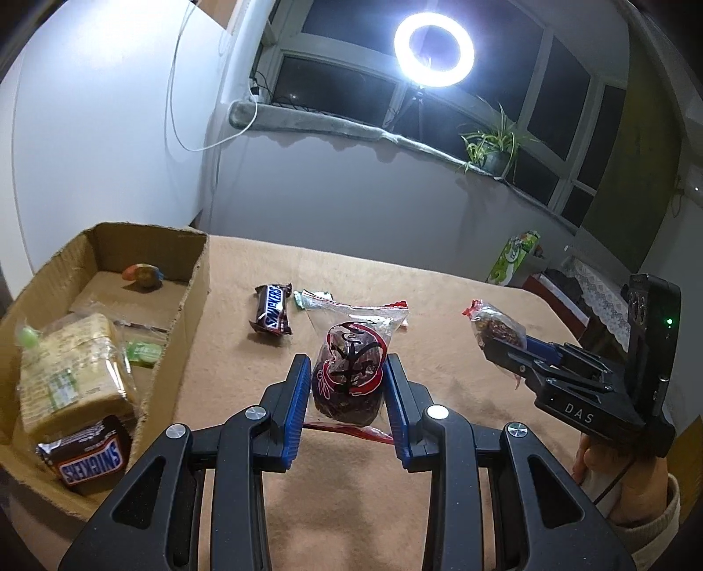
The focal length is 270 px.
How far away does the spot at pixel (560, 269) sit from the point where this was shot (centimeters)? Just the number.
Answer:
105.3
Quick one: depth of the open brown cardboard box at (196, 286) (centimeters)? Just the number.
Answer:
19.4
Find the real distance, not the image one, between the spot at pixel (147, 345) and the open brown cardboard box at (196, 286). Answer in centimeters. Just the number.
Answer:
7.0
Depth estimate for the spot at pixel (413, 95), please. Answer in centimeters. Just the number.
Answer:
66.5
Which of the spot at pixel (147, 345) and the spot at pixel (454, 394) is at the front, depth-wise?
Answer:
spot at pixel (147, 345)
